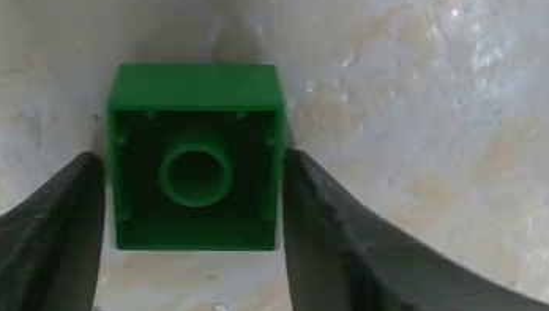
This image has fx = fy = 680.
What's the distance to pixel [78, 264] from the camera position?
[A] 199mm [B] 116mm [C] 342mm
B
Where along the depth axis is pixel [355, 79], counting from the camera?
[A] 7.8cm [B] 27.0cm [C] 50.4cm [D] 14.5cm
D
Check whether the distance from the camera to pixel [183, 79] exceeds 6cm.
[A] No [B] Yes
B
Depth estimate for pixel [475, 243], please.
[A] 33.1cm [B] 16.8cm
B
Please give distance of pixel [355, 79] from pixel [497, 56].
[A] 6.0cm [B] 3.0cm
B
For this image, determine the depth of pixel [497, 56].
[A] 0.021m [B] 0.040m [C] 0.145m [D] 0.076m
C
